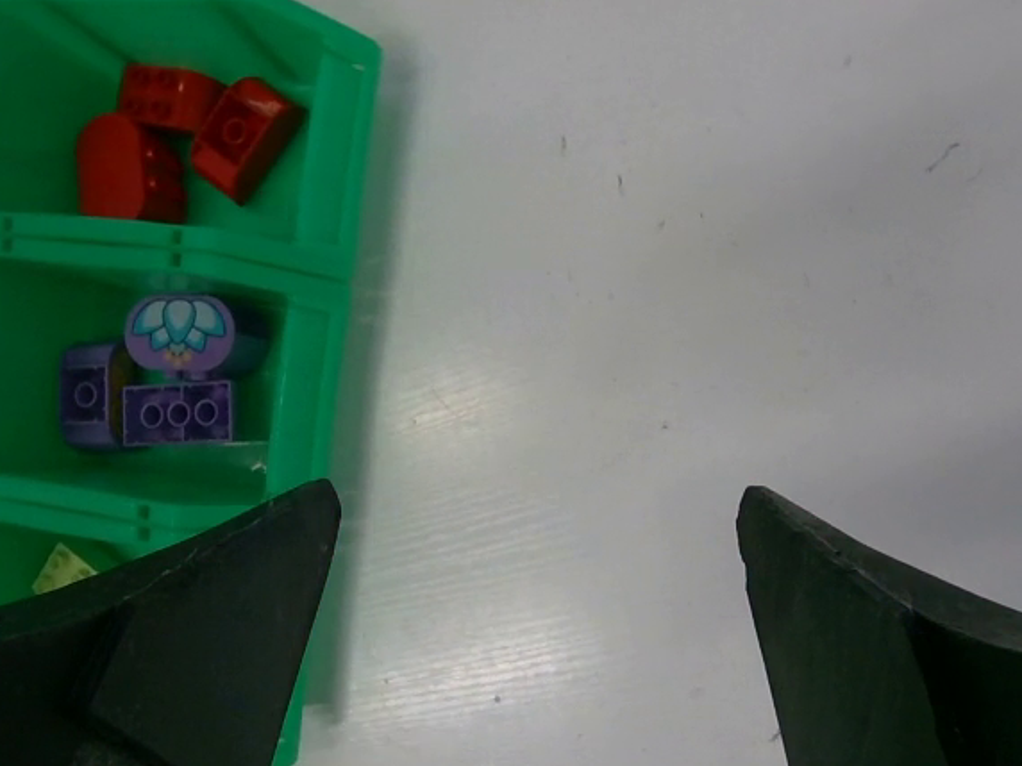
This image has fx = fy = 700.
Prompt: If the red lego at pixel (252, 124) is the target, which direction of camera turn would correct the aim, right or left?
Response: Left.

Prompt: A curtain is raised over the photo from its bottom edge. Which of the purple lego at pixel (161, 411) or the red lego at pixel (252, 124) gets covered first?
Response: The purple lego.

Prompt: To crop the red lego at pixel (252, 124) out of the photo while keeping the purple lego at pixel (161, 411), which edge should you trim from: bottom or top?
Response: Top.

